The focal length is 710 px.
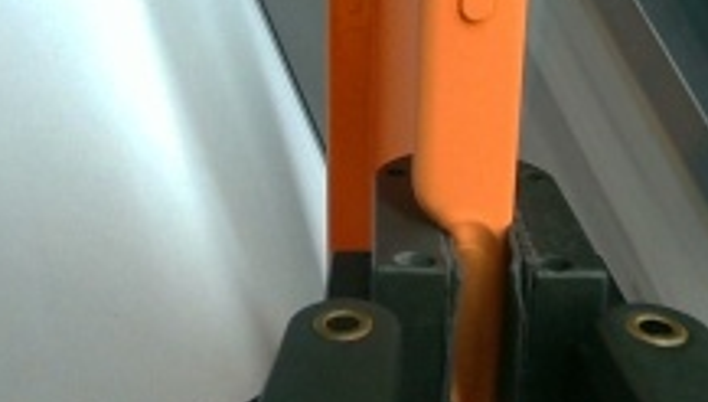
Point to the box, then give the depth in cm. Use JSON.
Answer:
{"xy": [706, 174], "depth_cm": 13.7}

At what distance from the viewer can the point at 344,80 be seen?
0.129 meters

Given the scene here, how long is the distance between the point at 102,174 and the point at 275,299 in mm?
49

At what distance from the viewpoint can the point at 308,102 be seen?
8.31 inches

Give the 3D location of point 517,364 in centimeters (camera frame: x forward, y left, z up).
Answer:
(7.7, -1.8, -1.8)

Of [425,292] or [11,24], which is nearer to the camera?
[425,292]

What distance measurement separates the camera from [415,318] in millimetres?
76

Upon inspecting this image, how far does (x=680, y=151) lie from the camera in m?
0.140

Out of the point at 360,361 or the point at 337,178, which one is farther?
the point at 337,178

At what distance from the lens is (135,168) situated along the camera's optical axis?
0.542 ft

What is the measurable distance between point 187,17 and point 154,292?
8.3cm

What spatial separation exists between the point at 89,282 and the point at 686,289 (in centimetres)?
12.0

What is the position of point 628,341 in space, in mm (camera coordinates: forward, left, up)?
(68, -26, -13)

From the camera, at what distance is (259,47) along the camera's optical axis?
0.695 ft

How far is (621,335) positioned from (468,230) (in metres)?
0.021

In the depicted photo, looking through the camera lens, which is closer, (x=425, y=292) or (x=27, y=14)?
(x=425, y=292)

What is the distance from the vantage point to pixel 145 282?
154mm

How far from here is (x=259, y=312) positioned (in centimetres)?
17.0
